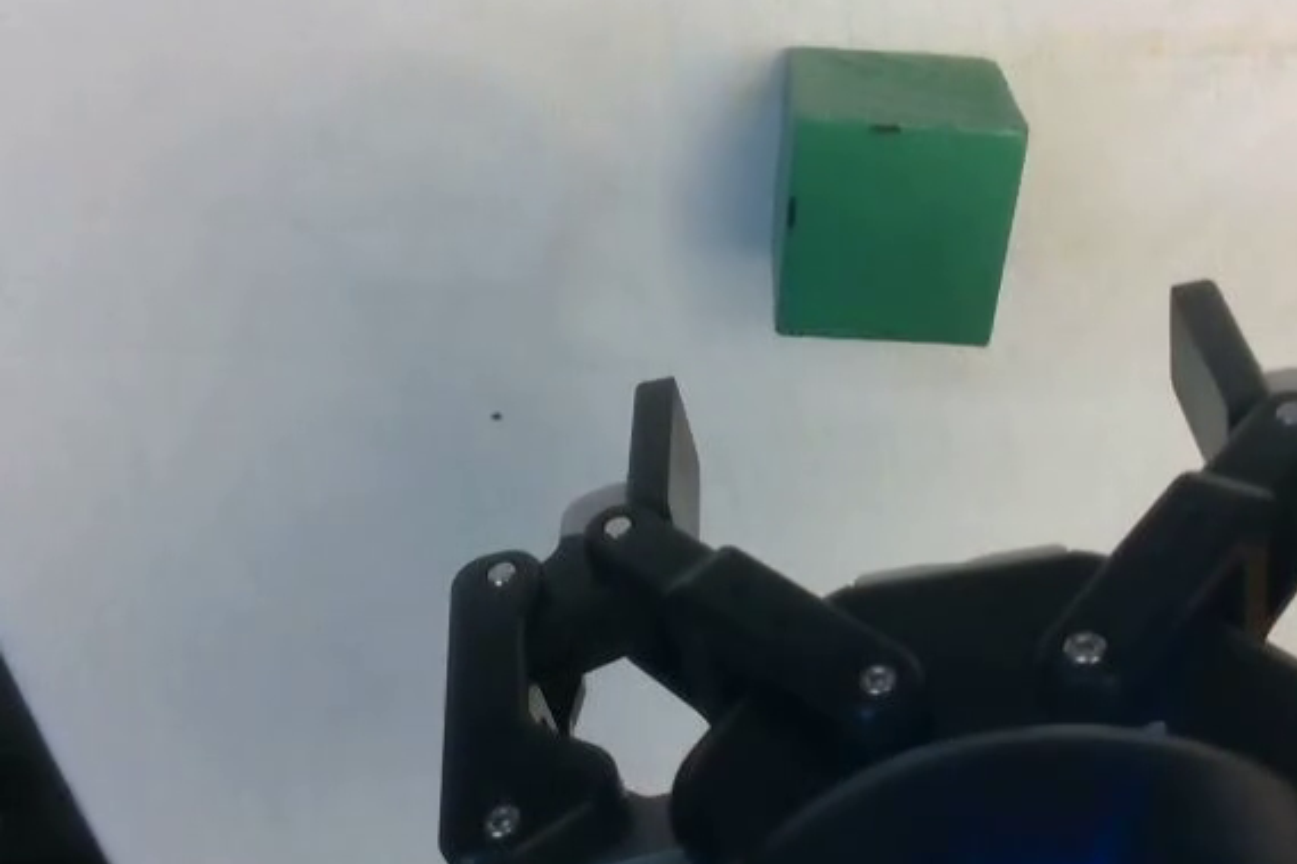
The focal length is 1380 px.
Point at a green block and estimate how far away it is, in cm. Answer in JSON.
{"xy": [894, 194], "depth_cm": 29.0}
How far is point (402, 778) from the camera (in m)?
0.459
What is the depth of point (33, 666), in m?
0.433
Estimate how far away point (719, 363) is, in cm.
37.0
